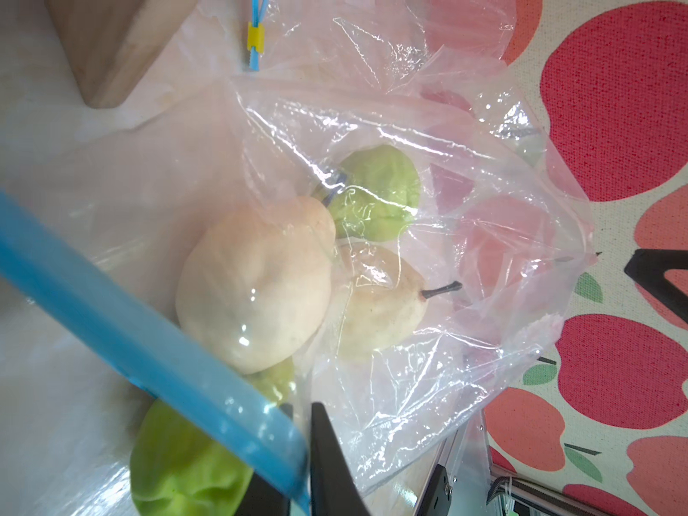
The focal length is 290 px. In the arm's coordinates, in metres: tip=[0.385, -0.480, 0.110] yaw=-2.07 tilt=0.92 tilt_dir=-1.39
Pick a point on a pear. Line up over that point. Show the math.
Pear: pixel (281, 267)
Where the gripper would land: (186, 359)
Gap right in the picture ~ 0.011 m
Gap up in the picture ~ 0.046 m
Picture right, in the arm's axes = (cos(yaw), sin(yaw)) = (cos(-2.07), sin(-2.07)) = (-0.479, -0.878)
Picture up, in the arm's axes = (-sin(yaw), cos(yaw)) = (0.878, -0.479)
Move = gap right * picture right + gap up * picture up = 0.011 * (-0.479, -0.878) + 0.046 * (0.878, -0.479) = (0.035, -0.032) m
Goal = tip + move = (0.385, -0.480) + (0.035, -0.032) = (0.420, -0.512) m
Distance to move = sqrt(0.035**2 + (-0.032)**2) = 0.047 m
Already lined up (within 0.02 m)? 0.047 >= 0.02, so no
